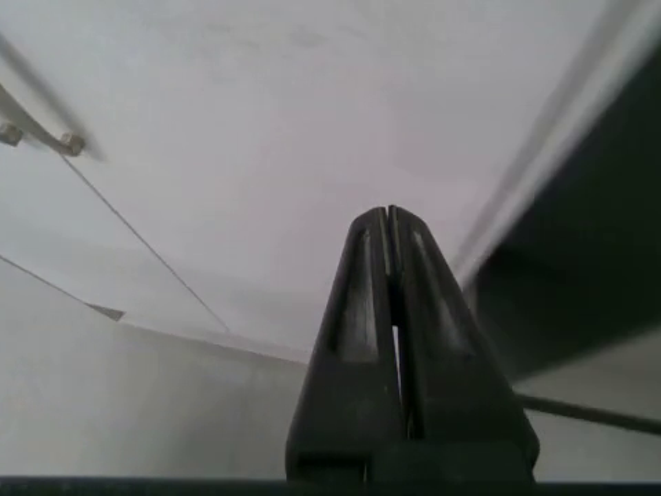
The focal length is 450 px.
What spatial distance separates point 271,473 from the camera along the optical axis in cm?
89.3

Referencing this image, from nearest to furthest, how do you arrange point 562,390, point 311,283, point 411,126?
point 411,126, point 311,283, point 562,390

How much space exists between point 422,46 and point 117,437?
3.260ft

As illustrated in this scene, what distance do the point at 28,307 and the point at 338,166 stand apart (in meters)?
1.036

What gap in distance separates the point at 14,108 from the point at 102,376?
846mm

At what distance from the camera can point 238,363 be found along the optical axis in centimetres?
97.8

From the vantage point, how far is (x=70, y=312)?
1.039m

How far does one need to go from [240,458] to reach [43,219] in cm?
64.0

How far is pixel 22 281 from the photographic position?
107.2 centimetres

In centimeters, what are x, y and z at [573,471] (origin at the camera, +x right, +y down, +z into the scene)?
(49.4, 45.5, 87.7)

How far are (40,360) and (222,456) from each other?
453 mm

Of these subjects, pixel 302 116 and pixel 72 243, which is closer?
pixel 302 116

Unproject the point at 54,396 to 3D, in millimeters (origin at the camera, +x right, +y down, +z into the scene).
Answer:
(-577, 311, 969)

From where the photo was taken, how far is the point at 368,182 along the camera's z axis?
30.9 centimetres

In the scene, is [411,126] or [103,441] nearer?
[411,126]

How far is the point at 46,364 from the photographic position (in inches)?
39.17

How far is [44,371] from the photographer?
99.0 centimetres

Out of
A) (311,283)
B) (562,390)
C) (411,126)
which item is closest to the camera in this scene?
(411,126)

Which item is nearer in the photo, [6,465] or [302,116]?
[302,116]

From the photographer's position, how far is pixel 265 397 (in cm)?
95.0

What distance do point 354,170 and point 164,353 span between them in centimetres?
83.9

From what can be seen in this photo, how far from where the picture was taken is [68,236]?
1.651ft

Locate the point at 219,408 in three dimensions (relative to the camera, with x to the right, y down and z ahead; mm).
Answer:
(-229, 335, 948)
